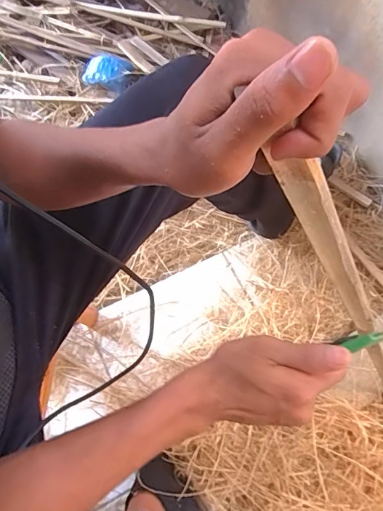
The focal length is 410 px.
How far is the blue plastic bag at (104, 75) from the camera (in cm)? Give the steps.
Endpoints: (83, 70), (129, 83)
Physical size ≈ 11.6 cm
Apparent size = √((129 − 83)² + (83 − 70)²) = 48 px
Distance = focal length × physical size ÷ apparent size = 410 × 11.6 ÷ 48 = 99.1 cm
